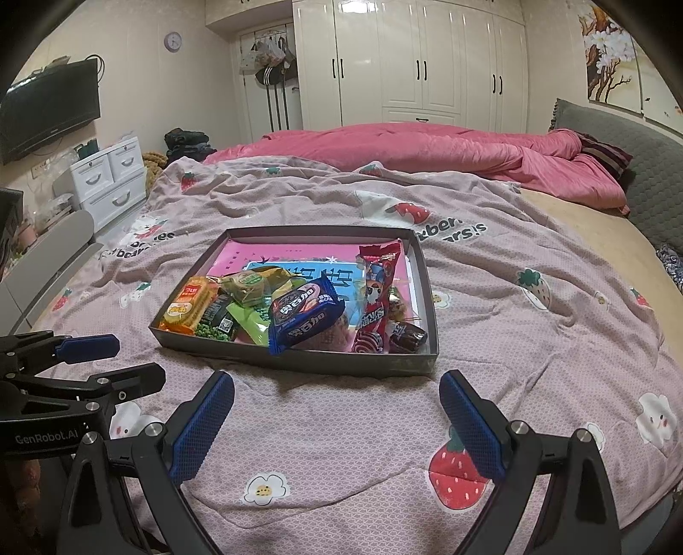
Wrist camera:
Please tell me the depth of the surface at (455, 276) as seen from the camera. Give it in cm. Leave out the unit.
33
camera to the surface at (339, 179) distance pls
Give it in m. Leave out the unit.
0.59
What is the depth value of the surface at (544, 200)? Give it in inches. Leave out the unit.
24
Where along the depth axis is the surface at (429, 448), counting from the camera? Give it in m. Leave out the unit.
0.17
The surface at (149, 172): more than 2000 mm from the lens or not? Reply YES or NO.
NO
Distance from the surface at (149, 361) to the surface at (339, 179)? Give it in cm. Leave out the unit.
55
